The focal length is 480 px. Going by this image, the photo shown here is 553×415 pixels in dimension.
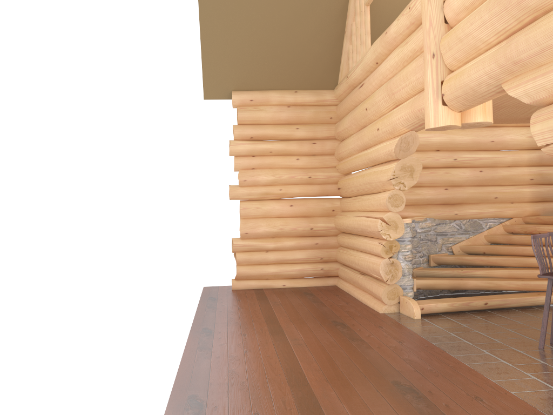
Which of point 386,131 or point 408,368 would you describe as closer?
point 408,368

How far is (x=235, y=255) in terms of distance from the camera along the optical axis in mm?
10867

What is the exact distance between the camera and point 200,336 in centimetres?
657

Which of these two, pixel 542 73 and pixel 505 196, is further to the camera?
pixel 505 196

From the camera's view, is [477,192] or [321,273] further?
[321,273]

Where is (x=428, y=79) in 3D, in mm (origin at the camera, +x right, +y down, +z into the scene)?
(1762, -1487, 5552)

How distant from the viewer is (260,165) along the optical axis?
10.6 metres

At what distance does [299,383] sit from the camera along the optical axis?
4.67 m

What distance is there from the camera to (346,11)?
972cm

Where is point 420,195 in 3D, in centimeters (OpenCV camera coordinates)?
(272, -23, 901)

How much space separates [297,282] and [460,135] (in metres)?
4.58

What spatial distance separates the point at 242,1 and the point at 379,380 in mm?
7612

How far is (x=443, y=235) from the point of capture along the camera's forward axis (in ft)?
30.2

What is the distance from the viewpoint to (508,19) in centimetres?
418

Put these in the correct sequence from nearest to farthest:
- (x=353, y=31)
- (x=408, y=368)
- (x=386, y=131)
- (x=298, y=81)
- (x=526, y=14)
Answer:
(x=526, y=14) → (x=408, y=368) → (x=386, y=131) → (x=353, y=31) → (x=298, y=81)

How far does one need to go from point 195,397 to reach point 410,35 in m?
5.45

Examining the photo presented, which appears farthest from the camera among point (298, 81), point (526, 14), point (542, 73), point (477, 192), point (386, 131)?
point (298, 81)

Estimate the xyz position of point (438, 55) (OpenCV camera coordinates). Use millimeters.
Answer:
(1845, -1728, 5463)

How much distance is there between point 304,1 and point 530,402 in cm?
809

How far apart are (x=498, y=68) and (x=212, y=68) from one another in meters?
7.01

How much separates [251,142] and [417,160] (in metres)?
4.26

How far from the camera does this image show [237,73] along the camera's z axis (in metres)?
10.3

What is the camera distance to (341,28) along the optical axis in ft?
32.6
